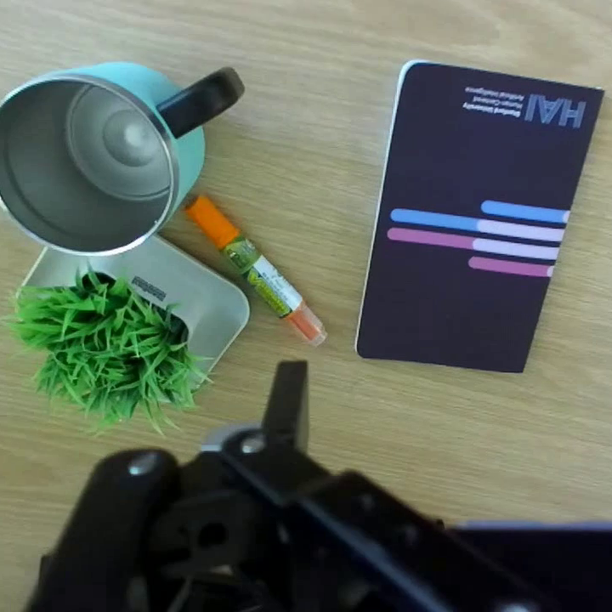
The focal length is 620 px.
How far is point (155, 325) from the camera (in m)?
0.383
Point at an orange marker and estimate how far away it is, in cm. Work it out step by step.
Position in the image: (258, 272)
Edge pixels: (192, 201), (323, 340)
Size in the image = sqrt((323 - 192)**2 + (340 - 201)**2) = 191 px
Physical size ~ 12.9 cm
Depth = focal length * physical size / size in the image = 620 * 12.9 / 191 = 41.9 cm
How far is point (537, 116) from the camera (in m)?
0.395
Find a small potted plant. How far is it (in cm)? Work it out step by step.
Position in the image: (110, 348)
Edge pixels: (16, 298), (193, 397)
Size in the image = sqrt((193 - 16)**2 + (397 - 298)**2) = 203 px
Physical size ~ 11.7 cm
Depth = focal length * physical size / size in the image = 620 * 11.7 / 203 = 35.7 cm
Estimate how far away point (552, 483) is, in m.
0.532
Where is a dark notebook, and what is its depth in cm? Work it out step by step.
Position in the image: (450, 315)
Edge pixels: (454, 366), (502, 74)
Size in the image = sqrt((502 - 454)**2 + (366 - 74)**2) = 296 px
Physical size ~ 20.5 cm
Depth = focal length * physical size / size in the image = 620 * 20.5 / 296 = 42.9 cm
